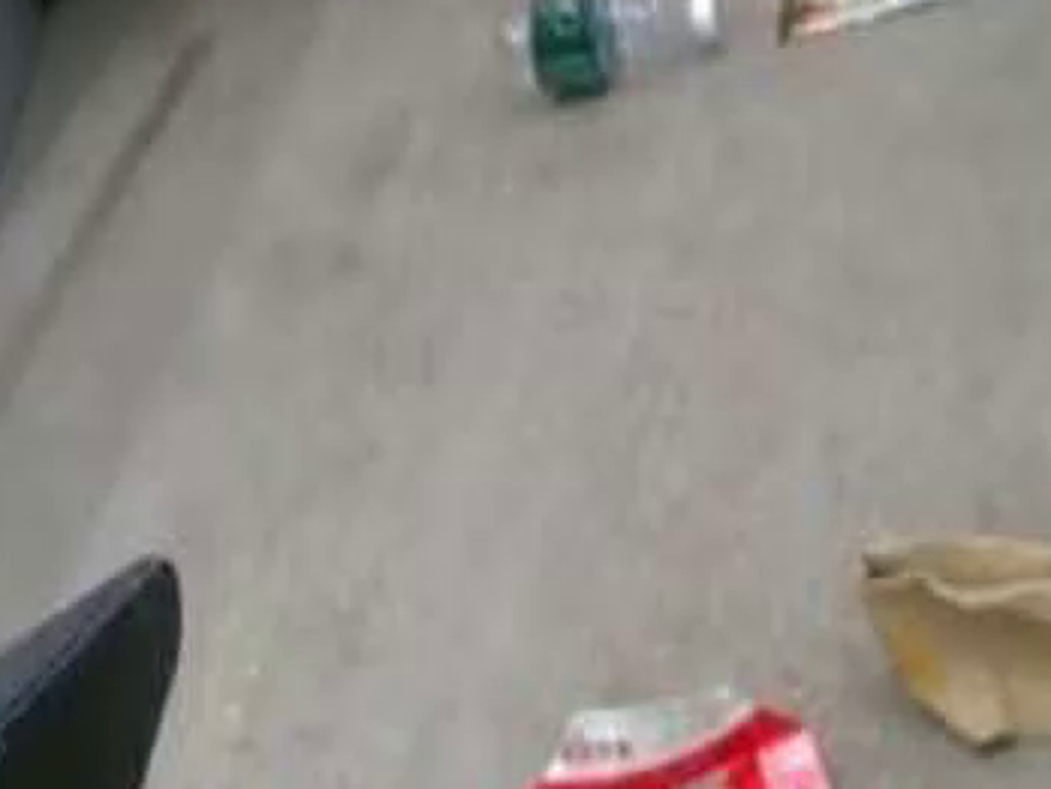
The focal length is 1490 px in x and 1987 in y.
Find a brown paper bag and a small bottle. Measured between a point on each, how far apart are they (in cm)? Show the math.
Brown paper bag: at (1022, 639), depth ≈ 62.5 cm
Small bottle: at (582, 43), depth ≈ 114.5 cm
Gap across the image ≈ 34.9 cm
Depth gap = 114.5 - 62.5 = 52.0 cm
Straight-line distance = √(gap across the image² + depth gap²) = √(34.9² + 52.0²) = 62.6 cm
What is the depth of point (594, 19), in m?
1.139
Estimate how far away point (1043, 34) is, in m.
1.009
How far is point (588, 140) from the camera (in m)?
1.120
